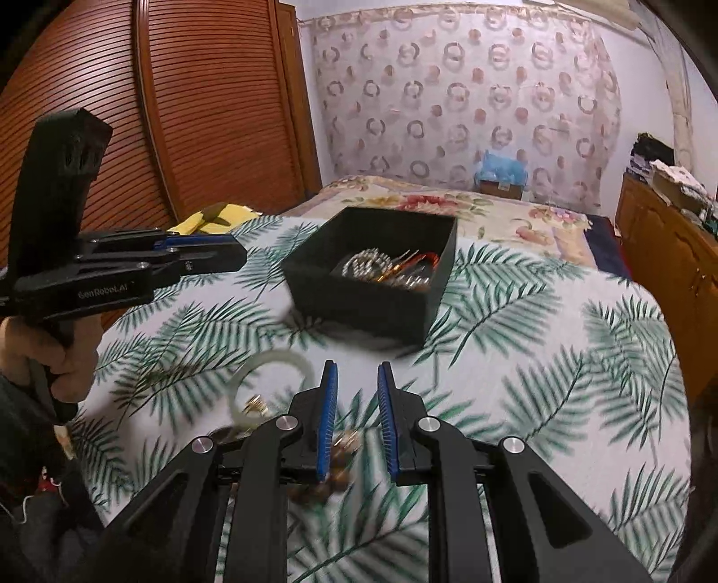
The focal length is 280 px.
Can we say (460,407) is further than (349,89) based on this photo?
No

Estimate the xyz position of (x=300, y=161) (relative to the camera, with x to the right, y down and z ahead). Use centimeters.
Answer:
(-29.5, -73.3, 128.4)

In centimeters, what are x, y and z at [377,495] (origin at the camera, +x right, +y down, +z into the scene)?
(1.2, 11.1, 13.1)

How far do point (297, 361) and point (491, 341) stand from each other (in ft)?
0.52

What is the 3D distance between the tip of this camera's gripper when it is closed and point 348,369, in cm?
7.8

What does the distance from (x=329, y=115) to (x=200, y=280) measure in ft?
7.15

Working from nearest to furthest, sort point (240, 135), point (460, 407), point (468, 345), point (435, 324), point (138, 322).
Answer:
point (460, 407), point (468, 345), point (435, 324), point (138, 322), point (240, 135)

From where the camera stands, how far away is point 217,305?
292mm

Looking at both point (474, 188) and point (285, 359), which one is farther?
point (474, 188)

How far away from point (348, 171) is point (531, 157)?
149.2 cm

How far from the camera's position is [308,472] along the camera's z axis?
6.4 cm

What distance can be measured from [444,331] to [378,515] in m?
0.15

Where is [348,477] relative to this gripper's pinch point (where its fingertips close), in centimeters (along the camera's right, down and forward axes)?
(-0.6, 6.2, 0.4)

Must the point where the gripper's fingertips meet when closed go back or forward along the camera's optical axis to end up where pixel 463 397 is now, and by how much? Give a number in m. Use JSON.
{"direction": "forward", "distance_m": 0.043}

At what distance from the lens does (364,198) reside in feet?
4.03

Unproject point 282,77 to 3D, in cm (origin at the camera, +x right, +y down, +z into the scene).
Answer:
(-35.7, -108.2, 96.5)

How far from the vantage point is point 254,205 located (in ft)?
3.65

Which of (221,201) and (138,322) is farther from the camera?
(221,201)

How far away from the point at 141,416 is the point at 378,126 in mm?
2230

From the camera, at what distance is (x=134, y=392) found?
0.20 m

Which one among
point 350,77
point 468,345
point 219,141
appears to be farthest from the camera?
point 350,77

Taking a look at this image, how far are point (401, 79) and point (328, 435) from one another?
2.21 metres

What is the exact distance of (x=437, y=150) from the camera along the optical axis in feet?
5.81

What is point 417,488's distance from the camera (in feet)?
0.43

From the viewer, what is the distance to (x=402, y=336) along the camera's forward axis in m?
0.21

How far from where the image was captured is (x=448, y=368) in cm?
19.2

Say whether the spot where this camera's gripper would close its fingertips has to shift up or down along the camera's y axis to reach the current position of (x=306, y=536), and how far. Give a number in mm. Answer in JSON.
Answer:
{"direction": "down", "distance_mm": 96}
